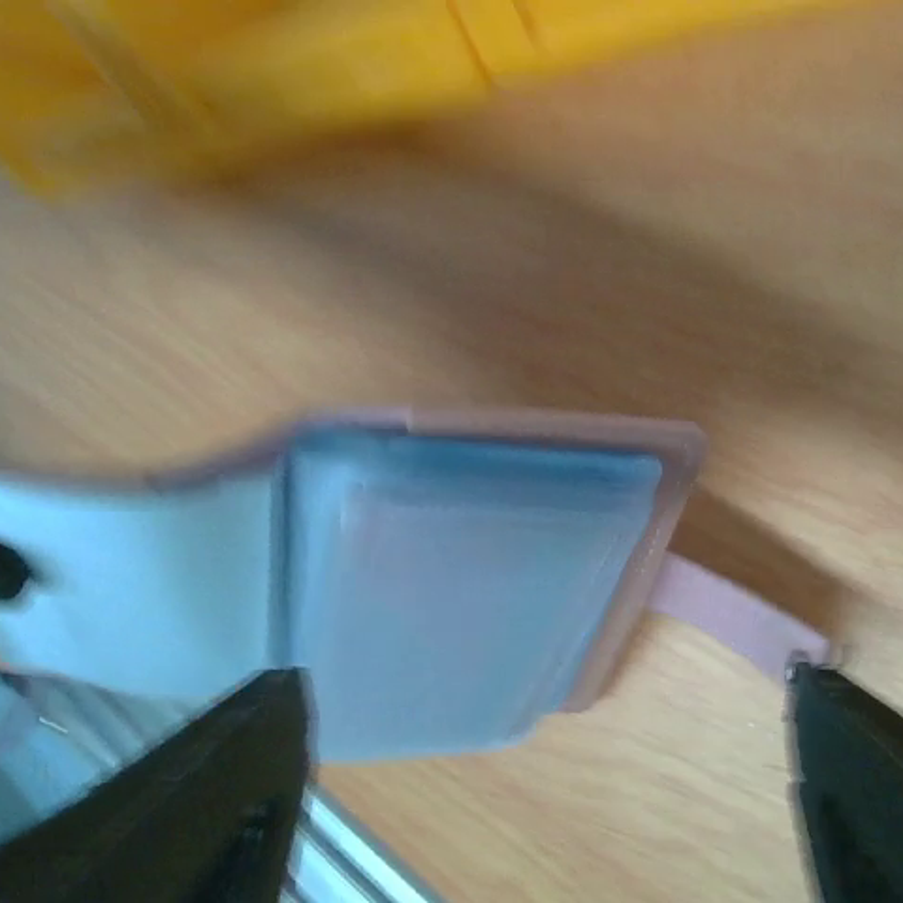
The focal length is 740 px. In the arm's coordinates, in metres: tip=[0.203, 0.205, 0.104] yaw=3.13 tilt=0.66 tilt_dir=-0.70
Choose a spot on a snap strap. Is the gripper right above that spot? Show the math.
Snap strap: pixel (725, 614)
Going straight down, the gripper lands at: (764, 564)
Gap right in the picture: about -0.009 m
Gap up in the picture: about -0.014 m
Picture right, in the arm's axes = (cos(yaw), sin(yaw)) = (cos(3.13), sin(3.13)) = (-1.000, 0.012)
Picture up, in the arm's axes = (-sin(yaw), cos(yaw)) = (-0.012, -1.000)
Move = gap right * picture right + gap up * picture up = -0.009 * (-1.000, 0.012) + (-0.014) * (-0.012, -1.000) = (0.009, 0.014) m
Goal = tip + move = (0.203, 0.205) + (0.009, 0.014) = (0.212, 0.219) m
Length of the move = sqrt(0.009^2 + 0.014^2) = 0.017 m
Lined up (within 0.02 m)? 0.017 < 0.02, so yes
